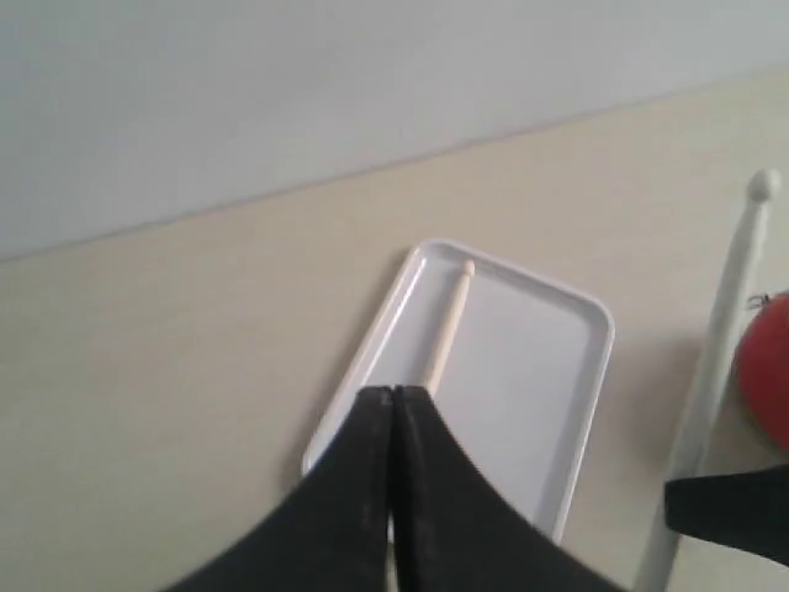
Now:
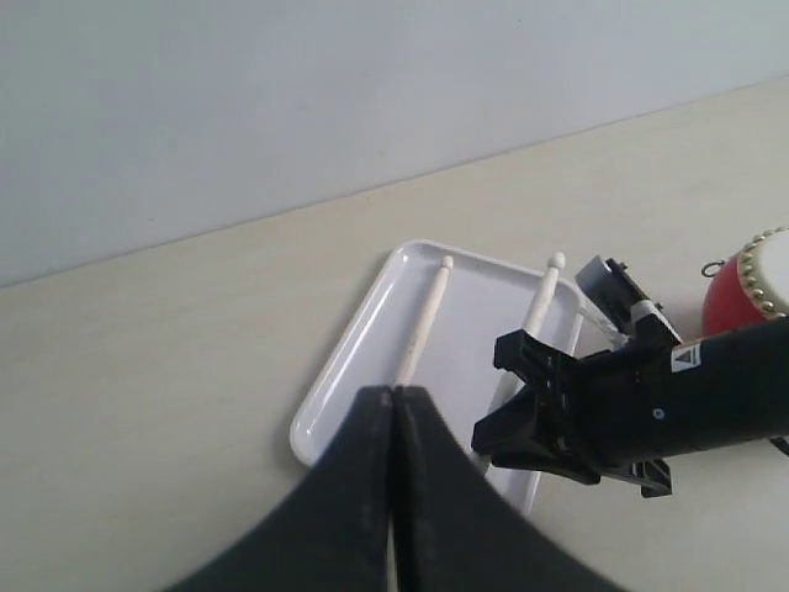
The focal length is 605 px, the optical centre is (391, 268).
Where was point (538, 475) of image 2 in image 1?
[563, 526]
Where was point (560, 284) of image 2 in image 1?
[588, 302]
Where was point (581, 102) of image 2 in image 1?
[621, 85]
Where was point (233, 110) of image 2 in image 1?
[240, 92]
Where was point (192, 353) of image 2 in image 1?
[192, 365]
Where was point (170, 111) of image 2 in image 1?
[167, 93]
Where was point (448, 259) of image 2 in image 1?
[469, 265]
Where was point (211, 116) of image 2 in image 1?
[214, 99]
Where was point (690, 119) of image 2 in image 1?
[733, 106]
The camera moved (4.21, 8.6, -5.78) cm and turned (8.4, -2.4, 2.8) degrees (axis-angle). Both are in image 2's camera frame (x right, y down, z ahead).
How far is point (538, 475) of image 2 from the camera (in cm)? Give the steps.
In image 1: (563, 526)
Lens distortion: small
Corrected for the turn = (563, 526) rotated by (-8.4, 2.4, -2.8) degrees = (621, 633)
Disparity in y = 633 − 475 = 158 px
Pixels from centre = 633 − 268 = 365 px
Depth = (focal length × move down − pixels from centre × move ahead) ÷ disparity = (605 × 8.6 − 365 × (-5.78)) ÷ 158 = (5203 − (-2109.7)) ÷ 158 = 7312.7 ÷ 158 = 46.3 cm
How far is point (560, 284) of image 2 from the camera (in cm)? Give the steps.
In image 1: (588, 302)
Lens distortion: small
Corrected for the turn = (588, 302) rotated by (-8.4, 2.4, -2.8) degrees = (624, 383)
Disparity in y = 383 − 284 = 99 px
Pixels from centre = 383 − 268 = 115 px
Depth = (focal length × move down − pixels from centre × move ahead) ÷ disparity = (605 × 8.6 − 115 × (-5.78)) ÷ 99 = (5203 − (-664.7)) ÷ 99 = 5867.7 ÷ 99 = 59.3 cm
